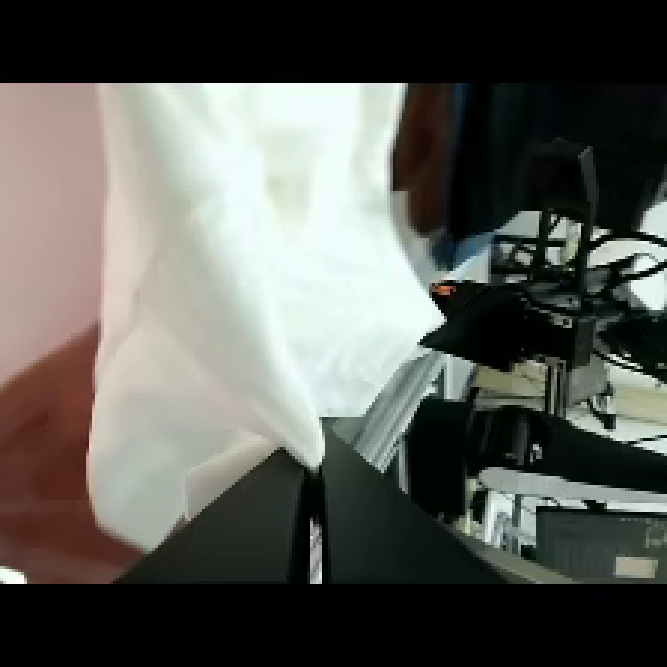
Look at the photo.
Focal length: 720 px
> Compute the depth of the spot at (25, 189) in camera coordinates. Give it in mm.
283
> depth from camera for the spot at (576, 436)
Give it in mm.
785
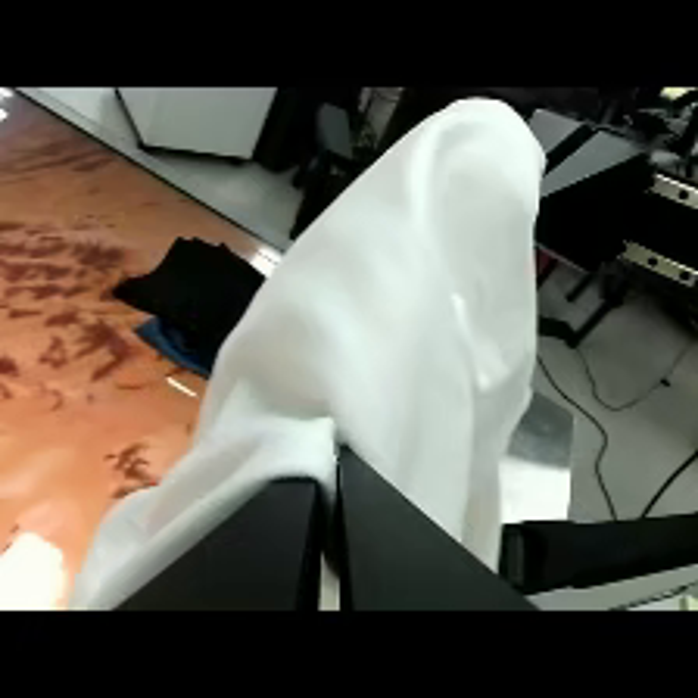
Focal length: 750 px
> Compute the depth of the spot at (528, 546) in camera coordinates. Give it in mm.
725
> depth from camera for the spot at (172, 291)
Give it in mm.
961
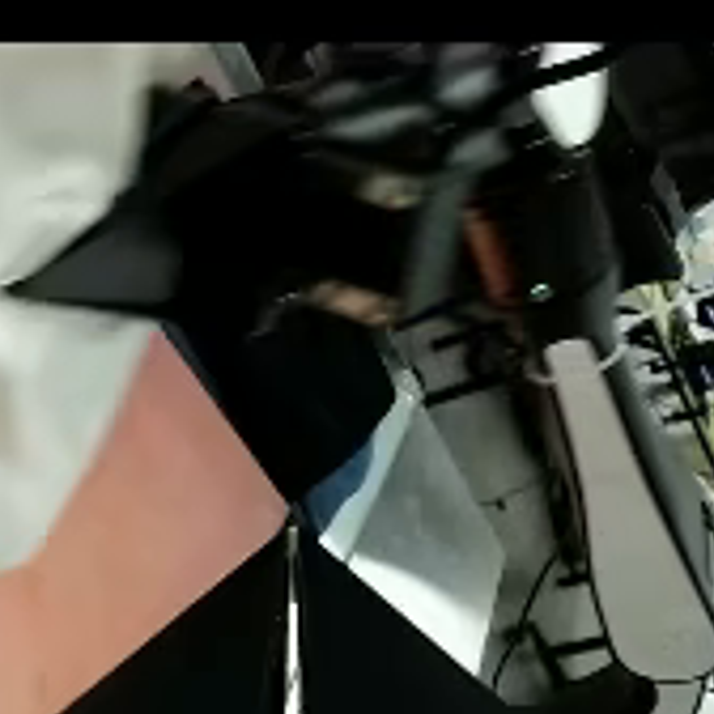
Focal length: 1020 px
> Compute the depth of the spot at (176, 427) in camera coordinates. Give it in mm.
773
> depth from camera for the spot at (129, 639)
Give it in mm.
669
